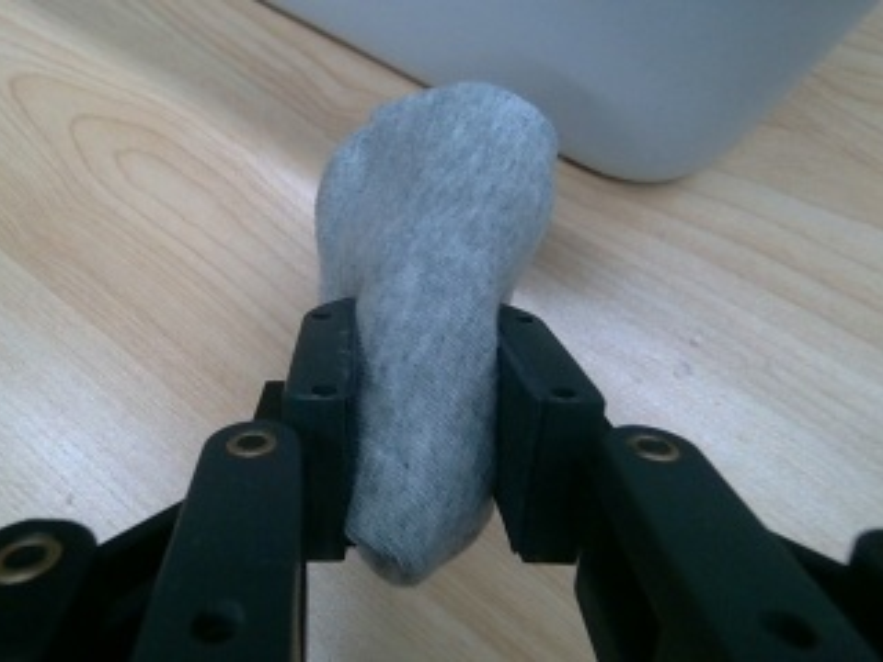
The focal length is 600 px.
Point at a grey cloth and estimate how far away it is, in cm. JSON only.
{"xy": [437, 183], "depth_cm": 9.0}
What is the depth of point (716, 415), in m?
0.160
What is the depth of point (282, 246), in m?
0.180
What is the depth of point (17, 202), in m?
0.189
